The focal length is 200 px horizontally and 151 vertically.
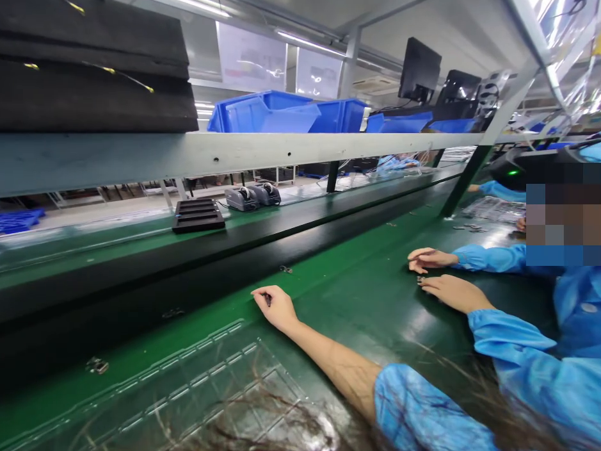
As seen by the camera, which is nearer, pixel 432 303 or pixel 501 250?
pixel 432 303

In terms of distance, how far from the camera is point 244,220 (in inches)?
40.94

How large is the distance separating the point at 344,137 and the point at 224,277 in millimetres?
531

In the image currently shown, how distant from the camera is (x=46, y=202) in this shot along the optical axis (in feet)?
9.86

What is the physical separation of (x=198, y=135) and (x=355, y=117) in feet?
2.66

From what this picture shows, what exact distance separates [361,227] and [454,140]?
49.8cm

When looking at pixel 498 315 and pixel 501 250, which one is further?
pixel 501 250

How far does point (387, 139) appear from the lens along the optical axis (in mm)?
406

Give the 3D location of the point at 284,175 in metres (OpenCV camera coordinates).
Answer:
(-0.361, -1.359, 4.178)

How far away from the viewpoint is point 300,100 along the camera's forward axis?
0.62m

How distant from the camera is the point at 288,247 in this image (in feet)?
2.54

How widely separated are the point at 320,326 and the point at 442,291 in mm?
306

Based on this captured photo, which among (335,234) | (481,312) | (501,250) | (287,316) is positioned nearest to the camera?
(287,316)

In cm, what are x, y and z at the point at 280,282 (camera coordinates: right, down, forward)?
(-5.7, 21.1, 55.5)

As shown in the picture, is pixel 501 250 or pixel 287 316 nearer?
pixel 287 316

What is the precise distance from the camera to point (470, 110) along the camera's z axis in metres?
1.00

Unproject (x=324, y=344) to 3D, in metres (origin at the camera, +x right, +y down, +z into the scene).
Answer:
(0.039, 0.269, 0.350)

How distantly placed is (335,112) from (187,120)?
72.1 cm

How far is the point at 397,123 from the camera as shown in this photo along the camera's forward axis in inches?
22.34

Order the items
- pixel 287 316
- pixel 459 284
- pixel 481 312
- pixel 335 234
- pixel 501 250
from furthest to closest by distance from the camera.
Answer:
pixel 335 234
pixel 501 250
pixel 459 284
pixel 481 312
pixel 287 316

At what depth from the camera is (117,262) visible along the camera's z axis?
0.60 metres

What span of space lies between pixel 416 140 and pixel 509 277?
0.57m

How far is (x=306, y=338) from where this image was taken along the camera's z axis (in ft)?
1.18
